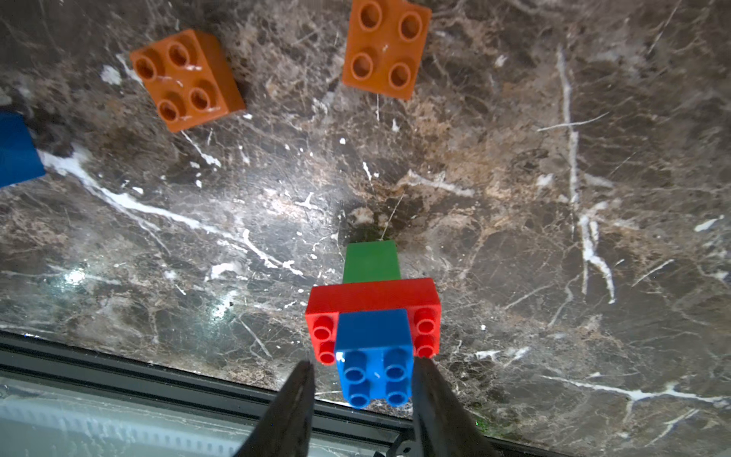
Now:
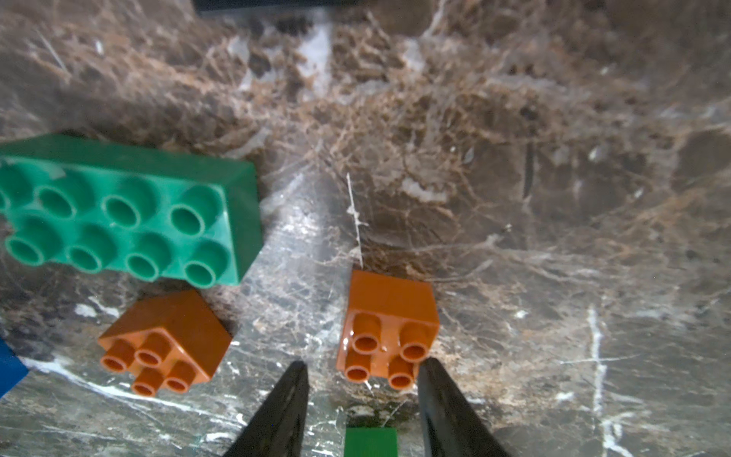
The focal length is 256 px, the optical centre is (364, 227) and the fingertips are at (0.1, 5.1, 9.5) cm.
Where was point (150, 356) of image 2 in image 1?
[178, 56]
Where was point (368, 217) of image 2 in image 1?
out of view
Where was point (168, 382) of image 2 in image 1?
[193, 95]
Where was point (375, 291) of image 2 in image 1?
out of view
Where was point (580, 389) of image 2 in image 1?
[557, 169]
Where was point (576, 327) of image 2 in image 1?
[548, 78]
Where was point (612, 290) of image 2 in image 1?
[575, 26]
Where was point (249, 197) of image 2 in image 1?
out of view
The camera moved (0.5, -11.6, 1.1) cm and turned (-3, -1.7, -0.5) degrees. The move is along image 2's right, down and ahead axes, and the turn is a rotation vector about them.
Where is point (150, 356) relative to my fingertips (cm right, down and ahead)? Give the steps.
Same point in image 1: (178, 56)
Lens distortion: small
Without the rotation = (178, 56) rotated by (3, 1.7, 0.5) degrees = (184, 38)
Disparity in y = 38 − 356 = -318 px
Pixels from centre = 38 − 227 = -189 px
Depth = (focal length × move down − pixels from centre × move ahead) / disparity = (256 × (-11.6) − (-189) × 1.1) / (-318) = (-2969.6 − (-207.9)) / (-318) = -2761.7 / (-318) = 8.7 cm
Right of the camera ≈ -7.3 cm
Down from the camera ≈ 4.1 cm
From the fingertips = (right, down, depth) − fingertips = (-7.3, 4.1, 8.7) − (0.1, 5.1, 9.5) = (-7.4, -1.0, -0.8) cm
Between the fingers? no
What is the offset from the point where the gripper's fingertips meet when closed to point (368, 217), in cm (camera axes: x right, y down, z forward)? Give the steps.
Same point in image 1: out of view, so can't triangulate
Depth ≈ 8.9 cm
Right of the camera = (x − centre x) × depth / focal length = (368 − 364) × 8.9 / 256 = 0.1 cm
Down from the camera = (y − centre y) × depth / focal length = (217 − 227) × 8.9 / 256 = -0.3 cm
From the fingertips = (right, down, depth) − fingertips = (0.1, -0.3, 8.9) − (0.1, 5.1, 9.5) = (0.0, -5.4, -0.6) cm
Between the fingers? no
